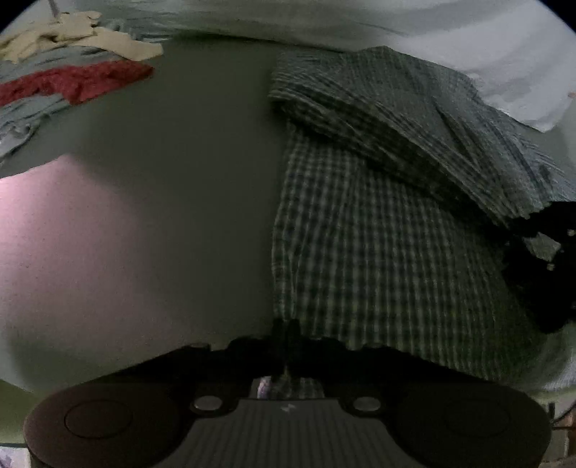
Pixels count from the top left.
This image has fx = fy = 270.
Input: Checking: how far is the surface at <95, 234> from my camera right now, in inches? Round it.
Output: 8 in
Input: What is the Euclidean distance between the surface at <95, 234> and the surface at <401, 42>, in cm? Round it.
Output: 63 cm
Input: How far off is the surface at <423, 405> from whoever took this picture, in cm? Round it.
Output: 6 cm
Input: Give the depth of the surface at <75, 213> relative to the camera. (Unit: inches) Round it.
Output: 8 in
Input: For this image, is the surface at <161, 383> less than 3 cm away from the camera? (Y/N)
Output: N
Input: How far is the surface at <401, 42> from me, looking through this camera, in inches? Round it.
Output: 16 in
